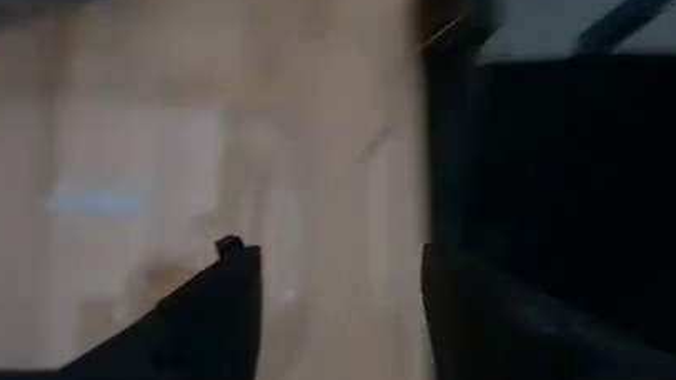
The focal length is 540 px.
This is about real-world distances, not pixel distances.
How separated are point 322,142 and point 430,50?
3.47 inches

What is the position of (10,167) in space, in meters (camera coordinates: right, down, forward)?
(-0.161, -0.011, 0.253)

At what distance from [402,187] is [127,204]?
151 mm

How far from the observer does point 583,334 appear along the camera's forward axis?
0.233 feet

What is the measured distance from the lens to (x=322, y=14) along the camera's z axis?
1.045 ft

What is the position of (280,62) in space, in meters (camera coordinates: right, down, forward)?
(-0.033, -0.073, 0.305)

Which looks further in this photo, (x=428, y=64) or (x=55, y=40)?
(x=428, y=64)

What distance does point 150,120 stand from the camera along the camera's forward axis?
0.277 m

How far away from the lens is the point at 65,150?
262 millimetres

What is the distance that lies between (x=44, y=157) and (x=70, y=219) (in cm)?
3.4

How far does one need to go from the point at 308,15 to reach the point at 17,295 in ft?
0.706

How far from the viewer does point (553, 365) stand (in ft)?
0.213

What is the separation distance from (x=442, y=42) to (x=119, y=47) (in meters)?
0.179

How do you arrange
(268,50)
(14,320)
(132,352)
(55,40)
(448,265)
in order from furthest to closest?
(268,50), (55,40), (14,320), (448,265), (132,352)

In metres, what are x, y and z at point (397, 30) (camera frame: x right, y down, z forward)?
(0.036, -0.098, 0.331)

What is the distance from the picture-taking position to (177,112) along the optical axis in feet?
0.927

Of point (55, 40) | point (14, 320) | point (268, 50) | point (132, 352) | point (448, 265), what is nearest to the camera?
point (132, 352)

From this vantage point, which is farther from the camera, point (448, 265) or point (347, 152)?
point (347, 152)

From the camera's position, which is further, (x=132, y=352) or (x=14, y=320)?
(x=14, y=320)

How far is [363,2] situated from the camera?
1.075 feet

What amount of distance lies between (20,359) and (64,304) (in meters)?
0.030

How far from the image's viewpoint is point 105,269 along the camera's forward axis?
0.259 m

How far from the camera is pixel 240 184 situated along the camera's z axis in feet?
0.942
